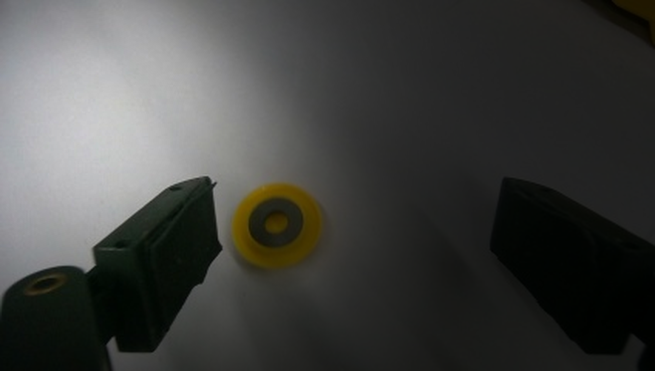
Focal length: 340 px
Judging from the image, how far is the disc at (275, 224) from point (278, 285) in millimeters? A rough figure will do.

20 millimeters.

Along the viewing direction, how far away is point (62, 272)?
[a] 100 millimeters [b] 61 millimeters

[b] 61 millimeters

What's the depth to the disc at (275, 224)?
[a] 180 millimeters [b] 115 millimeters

[b] 115 millimeters

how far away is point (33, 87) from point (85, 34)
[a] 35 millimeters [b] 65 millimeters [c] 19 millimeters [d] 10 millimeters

[a] 35 millimeters

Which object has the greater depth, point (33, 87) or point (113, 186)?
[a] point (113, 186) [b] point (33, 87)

[b] point (33, 87)

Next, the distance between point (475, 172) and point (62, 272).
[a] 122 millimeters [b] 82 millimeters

[a] 122 millimeters

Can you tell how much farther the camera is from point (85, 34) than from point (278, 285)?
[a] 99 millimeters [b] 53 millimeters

[b] 53 millimeters

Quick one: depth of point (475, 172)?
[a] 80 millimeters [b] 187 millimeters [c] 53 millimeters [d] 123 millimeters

[d] 123 millimeters

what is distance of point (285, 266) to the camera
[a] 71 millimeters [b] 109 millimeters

[b] 109 millimeters

